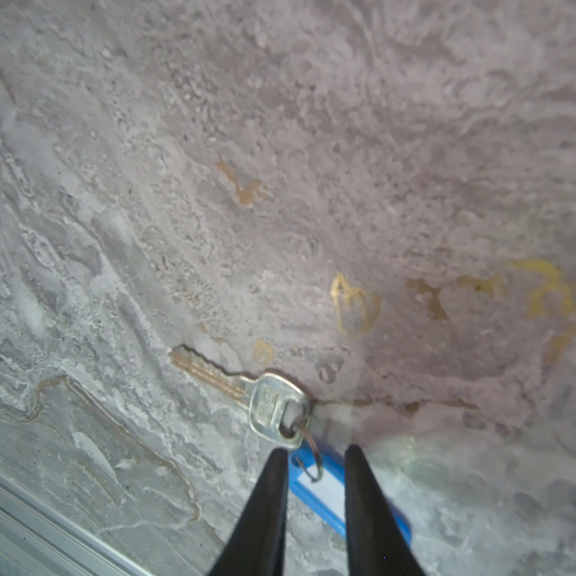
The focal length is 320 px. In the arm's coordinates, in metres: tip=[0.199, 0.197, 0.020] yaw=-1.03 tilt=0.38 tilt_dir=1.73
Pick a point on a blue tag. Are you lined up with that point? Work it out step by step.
Blue tag: pixel (325, 491)
Spot straight below the gripper: (321, 437)
Gap right in the image ≈ 0.001 m
Gap up in the image ≈ -0.022 m
Image right, in the arm's axes = (cos(yaw), sin(yaw)) = (cos(-1.03), sin(-1.03)) = (0.515, -0.857)
Image up, in the arm's axes = (-sin(yaw), cos(yaw)) = (0.857, 0.515)
Move = gap right · image right + gap up · image up = 0.001 · (0.515, -0.857) + (-0.022) · (0.857, 0.515) = (-0.018, -0.012) m
Goal = tip + move = (0.199, 0.197) + (-0.018, -0.012) = (0.181, 0.185) m
Distance to move = √((-0.018)² + (-0.012)²) = 0.022 m
Lined up (within 0.02 m)? 0.022 ≥ 0.02, so no
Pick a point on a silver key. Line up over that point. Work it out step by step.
Silver key: pixel (265, 403)
Spot straight below the gripper: (321, 437)
Gap right in the image ≈ -0.020 m
Gap up in the image ≈ 0.007 m
Image right, in the arm's axes = (cos(yaw), sin(yaw)) = (cos(-1.03), sin(-1.03)) = (0.515, -0.857)
Image up, in the arm's axes = (-sin(yaw), cos(yaw)) = (0.857, 0.515)
Move = gap right · image right + gap up · image up = -0.020 · (0.515, -0.857) + 0.007 · (0.857, 0.515) = (-0.004, 0.021) m
Goal = tip + move = (0.199, 0.197) + (-0.004, 0.021) = (0.195, 0.218) m
Distance to move = √((-0.004)² + 0.021²) = 0.021 m
Lined up before the move (within 0.02 m)? 0.021 ≥ 0.02, so no
